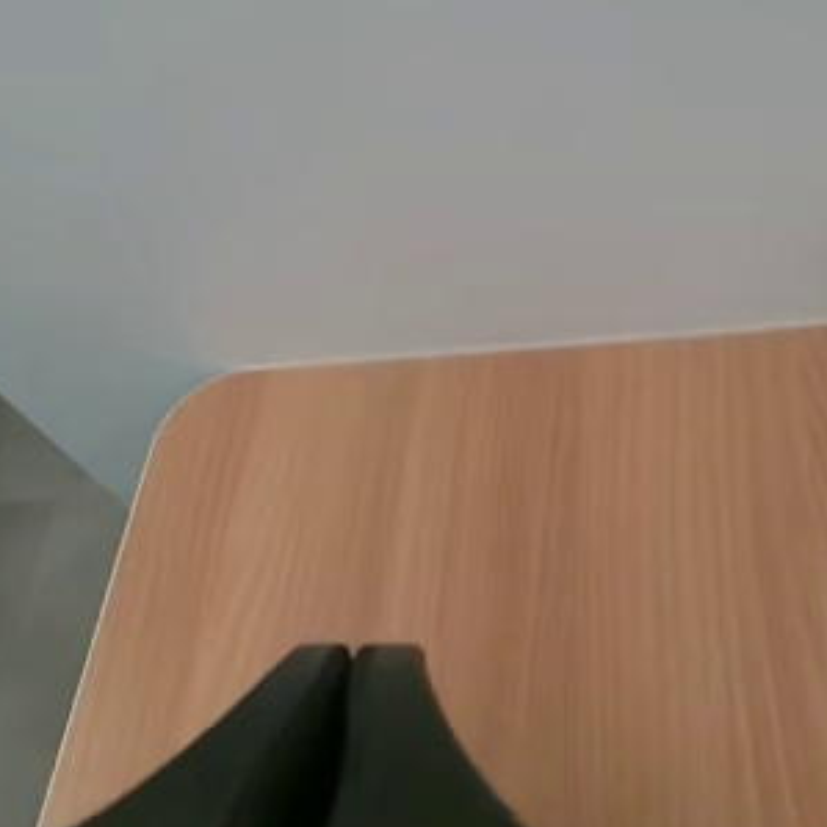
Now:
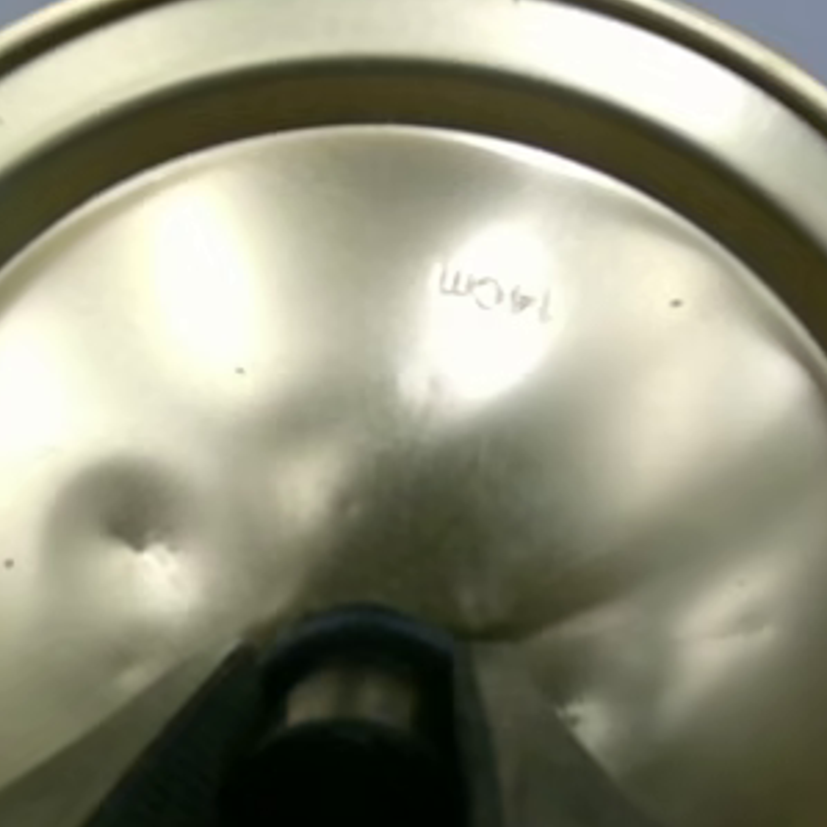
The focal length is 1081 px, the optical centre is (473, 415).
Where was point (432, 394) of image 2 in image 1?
out of view
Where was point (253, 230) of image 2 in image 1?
out of view
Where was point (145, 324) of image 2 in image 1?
out of view
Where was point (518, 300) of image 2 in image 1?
out of view
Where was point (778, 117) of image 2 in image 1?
moved
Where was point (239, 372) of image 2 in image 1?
out of view
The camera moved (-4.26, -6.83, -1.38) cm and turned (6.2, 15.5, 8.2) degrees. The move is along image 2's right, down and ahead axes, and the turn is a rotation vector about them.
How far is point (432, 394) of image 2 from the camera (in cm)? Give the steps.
Match in image 1: out of view, so can't triangulate
Depth ≈ 14.6 cm
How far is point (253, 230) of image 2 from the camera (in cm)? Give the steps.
Match in image 1: out of view, so can't triangulate
Depth ≈ 14.5 cm
